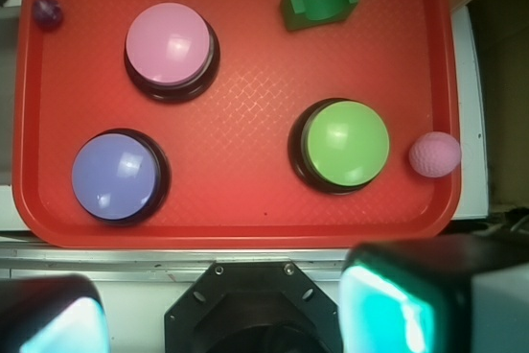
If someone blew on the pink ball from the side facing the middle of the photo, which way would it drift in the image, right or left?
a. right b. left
a
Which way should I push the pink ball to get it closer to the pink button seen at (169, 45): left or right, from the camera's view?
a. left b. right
a
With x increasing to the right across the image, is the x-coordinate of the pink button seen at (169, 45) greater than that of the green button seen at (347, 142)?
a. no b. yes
a
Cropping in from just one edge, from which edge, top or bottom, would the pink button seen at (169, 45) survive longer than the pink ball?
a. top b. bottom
b
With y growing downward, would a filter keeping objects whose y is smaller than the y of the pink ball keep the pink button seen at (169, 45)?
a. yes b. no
a
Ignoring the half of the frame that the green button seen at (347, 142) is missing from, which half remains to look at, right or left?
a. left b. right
b
